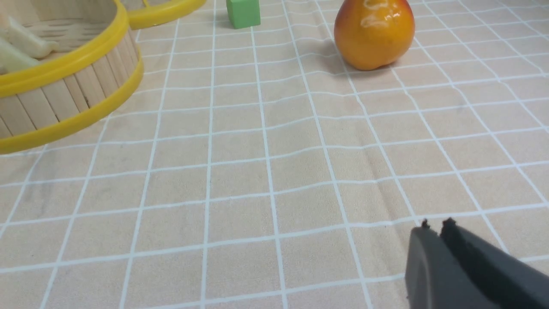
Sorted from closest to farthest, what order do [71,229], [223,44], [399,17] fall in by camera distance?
[71,229] → [399,17] → [223,44]

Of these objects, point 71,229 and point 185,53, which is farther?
point 185,53

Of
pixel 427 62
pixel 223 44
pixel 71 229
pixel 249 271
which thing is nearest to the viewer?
pixel 249 271

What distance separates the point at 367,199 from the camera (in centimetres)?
28.4

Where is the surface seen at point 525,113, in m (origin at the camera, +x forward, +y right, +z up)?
(0.347, 0.215, 0.043)

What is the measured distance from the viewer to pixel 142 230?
0.905 ft

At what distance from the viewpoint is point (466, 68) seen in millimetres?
404

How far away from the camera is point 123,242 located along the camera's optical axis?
27.0cm

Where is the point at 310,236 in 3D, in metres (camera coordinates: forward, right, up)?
(0.263, 0.019, -0.050)

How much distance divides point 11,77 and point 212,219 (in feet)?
0.65

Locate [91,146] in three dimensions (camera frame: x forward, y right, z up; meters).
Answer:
(0.344, -0.168, 0.013)

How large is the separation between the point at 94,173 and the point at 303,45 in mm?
269

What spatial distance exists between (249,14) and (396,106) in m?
0.24

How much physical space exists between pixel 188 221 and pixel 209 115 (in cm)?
12.4

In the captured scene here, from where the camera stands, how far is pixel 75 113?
0.35 meters

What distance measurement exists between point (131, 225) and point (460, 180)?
24.4 cm

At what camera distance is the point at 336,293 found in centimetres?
23.3

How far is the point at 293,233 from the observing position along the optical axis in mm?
266

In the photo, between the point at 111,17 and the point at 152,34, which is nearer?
the point at 111,17

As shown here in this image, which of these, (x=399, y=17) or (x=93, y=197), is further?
(x=399, y=17)

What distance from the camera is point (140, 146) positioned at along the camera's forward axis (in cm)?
34.2

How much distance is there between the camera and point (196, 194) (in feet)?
0.98

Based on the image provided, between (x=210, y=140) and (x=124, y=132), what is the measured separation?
8.2 centimetres
